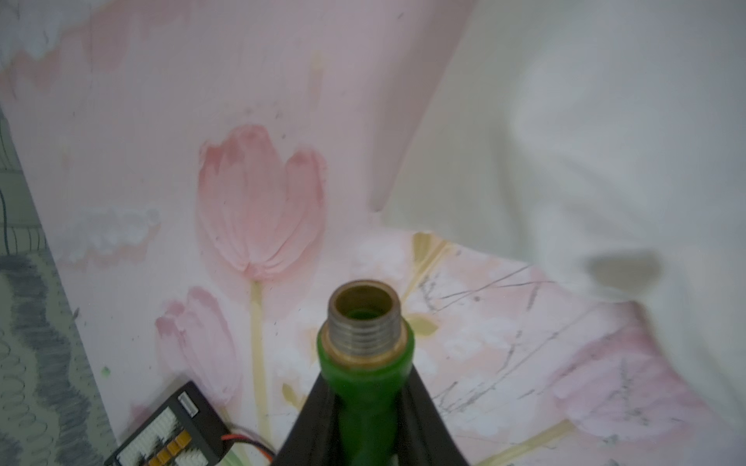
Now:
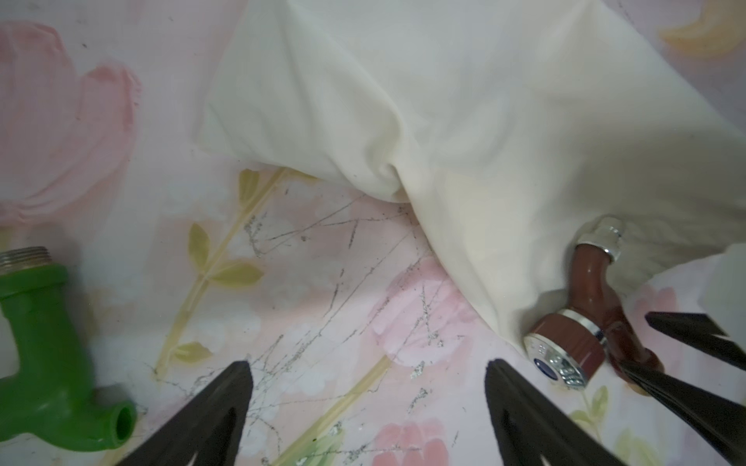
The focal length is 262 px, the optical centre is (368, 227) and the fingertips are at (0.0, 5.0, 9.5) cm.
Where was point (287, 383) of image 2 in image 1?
[462, 421]
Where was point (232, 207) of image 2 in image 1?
[407, 267]
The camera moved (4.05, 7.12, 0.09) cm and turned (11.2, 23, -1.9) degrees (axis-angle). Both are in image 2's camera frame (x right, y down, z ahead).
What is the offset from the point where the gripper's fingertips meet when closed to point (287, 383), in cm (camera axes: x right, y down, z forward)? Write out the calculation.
Match in image 1: (462, 421)
Lens distortion: small
With the camera's turn undone = (462, 421) rotated by (-11.2, -23, 1.9) degrees = (352, 500)
Parallax in y = 500 - 383 = 117 px
Pixels from centre = 500 - 227 = 273 px
Depth = (focal length * move down - pixels from centre * move ahead) / parallax = (262 * 7.12 - 273 * 0.09) / 117 = (1865.44 - 24.57) / 117 = 1840.87 / 117 = 15.7 cm
Right of the camera: about -4.9 cm
Down from the camera: about 8.8 cm
From the fingertips = (right, down, depth) - fingertips = (-4.9, 8.8, 15.7) - (0.0, 5.0, 9.5) = (-4.9, 3.8, 6.2) cm
Would closing now pinch that exact spot? no
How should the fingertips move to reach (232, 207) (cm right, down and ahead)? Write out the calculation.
Match in image 1: (407, 267)
Lens distortion: small
With the camera's turn undone = (407, 267) rotated by (-11.2, -23, 1.9) degrees = (297, 324)
Parallax in y = 324 - 207 = 117 px
Pixels from centre = 324 - 227 = 97 px
Depth = (focal length * move down - pixels from centre * move ahead) / parallax = (262 * 7.12 - 97 * 0.09) / 117 = (1865.44 - 8.73) / 117 = 1856.71 / 117 = 15.9 cm
Right of the camera = (x - centre x) * depth / focal length = (232 - 368) * 15.9 / 262 = -8.3 cm
Down from the camera = (y - centre y) * depth / focal length = (207 - 227) * 15.9 / 262 = -1.2 cm
From the fingertips = (right, down, depth) - fingertips = (-8.3, -1.2, 15.9) - (0.0, 5.0, 9.5) = (-8.3, -6.2, 6.4) cm
Would closing now pinch that exact spot? no
